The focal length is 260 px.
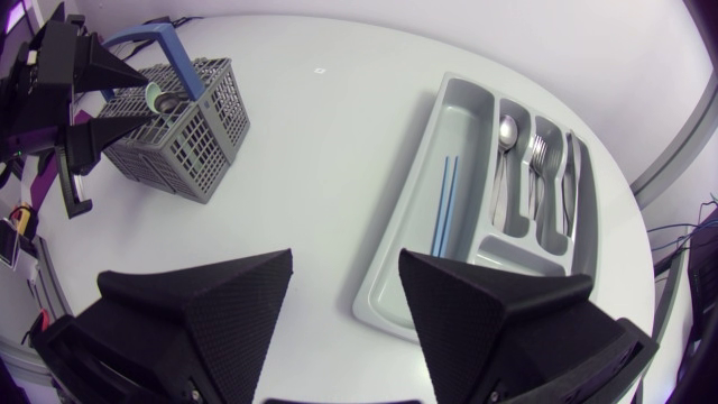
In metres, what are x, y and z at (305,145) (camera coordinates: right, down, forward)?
(-0.058, -0.059, 0.339)

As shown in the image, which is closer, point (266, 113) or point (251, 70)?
point (266, 113)

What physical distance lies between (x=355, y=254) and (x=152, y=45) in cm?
104.1

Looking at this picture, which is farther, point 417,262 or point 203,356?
point 417,262

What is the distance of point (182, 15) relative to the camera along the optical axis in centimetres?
71.1

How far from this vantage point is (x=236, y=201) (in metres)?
0.293

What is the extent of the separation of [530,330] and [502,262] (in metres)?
0.242

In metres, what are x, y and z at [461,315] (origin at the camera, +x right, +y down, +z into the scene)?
(0.032, 0.036, 0.061)

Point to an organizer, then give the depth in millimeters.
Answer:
(466, 102), 361 millimeters

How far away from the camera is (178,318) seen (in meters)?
0.041

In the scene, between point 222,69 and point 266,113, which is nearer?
point 222,69

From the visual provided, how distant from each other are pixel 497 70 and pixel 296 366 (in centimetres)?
65.0

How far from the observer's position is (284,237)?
0.887 ft

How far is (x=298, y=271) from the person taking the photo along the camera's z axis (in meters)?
0.251

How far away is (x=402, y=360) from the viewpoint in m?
0.202

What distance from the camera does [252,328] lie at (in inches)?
2.96

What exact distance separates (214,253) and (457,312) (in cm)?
27.1

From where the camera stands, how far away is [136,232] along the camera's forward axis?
264 millimetres
